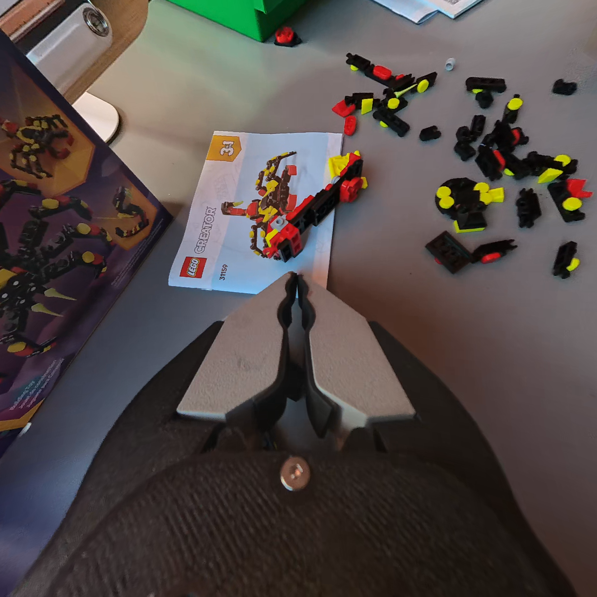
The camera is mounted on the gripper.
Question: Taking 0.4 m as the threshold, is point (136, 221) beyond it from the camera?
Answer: nope

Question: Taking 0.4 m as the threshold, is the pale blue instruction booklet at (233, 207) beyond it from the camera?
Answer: nope

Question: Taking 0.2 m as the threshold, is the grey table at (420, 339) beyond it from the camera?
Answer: nope

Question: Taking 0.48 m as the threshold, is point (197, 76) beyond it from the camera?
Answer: nope

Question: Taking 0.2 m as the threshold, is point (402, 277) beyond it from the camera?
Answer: nope

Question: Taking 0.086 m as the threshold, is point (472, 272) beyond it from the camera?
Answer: yep

